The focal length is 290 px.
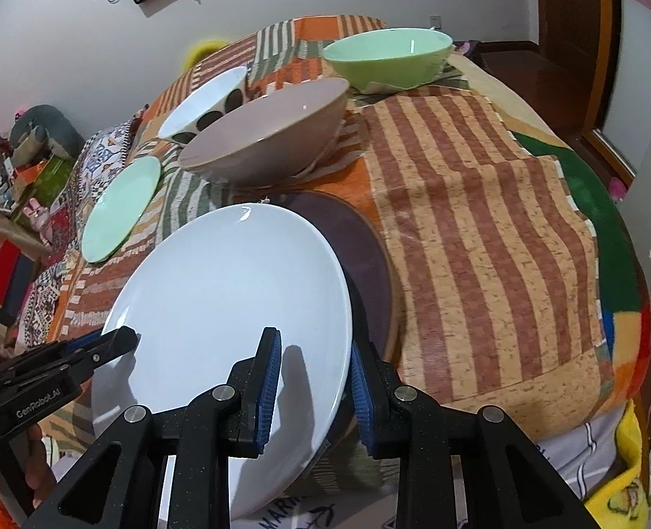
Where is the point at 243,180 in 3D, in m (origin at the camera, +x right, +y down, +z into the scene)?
(-0.059, -0.061, 0.200)

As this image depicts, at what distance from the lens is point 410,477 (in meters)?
0.048

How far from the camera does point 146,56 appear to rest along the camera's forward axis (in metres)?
1.003

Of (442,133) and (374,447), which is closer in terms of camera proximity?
(374,447)

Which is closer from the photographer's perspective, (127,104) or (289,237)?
(289,237)

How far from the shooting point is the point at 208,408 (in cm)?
6.7

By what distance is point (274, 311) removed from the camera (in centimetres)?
14.6

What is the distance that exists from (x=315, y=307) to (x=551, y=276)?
0.124 m

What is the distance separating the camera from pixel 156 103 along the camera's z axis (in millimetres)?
681

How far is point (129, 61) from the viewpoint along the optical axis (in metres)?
0.981

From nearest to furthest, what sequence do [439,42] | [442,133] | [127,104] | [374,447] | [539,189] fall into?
[374,447] → [539,189] → [442,133] → [439,42] → [127,104]

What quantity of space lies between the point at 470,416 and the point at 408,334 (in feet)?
0.231

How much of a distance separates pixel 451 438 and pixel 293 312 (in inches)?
3.68

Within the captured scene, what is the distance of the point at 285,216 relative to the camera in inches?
6.18

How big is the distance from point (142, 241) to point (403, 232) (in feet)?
0.888

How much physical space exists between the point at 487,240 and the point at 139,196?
0.420 m

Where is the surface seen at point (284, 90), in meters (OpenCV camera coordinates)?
(-0.040, -0.182, 0.265)

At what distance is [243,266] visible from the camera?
16.6 centimetres

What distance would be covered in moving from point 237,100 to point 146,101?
145.4cm

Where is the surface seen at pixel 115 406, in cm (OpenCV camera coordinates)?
(-13.9, 9.6, 14.1)

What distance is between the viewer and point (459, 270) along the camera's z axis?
0.485 ft

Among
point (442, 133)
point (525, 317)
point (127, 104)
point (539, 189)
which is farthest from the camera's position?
point (127, 104)

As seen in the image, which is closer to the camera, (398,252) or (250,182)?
(398,252)
